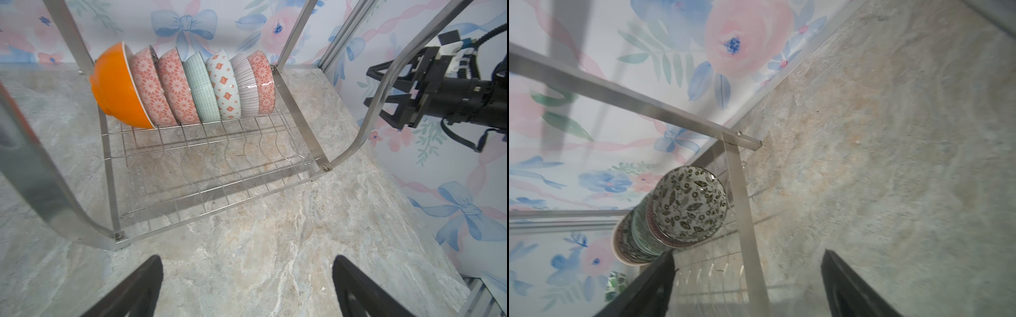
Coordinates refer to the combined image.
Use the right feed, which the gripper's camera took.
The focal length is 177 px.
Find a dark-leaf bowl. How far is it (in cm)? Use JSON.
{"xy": [690, 203], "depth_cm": 32.4}
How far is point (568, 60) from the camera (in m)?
0.266
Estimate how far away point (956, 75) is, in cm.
16.4
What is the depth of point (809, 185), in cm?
24.3
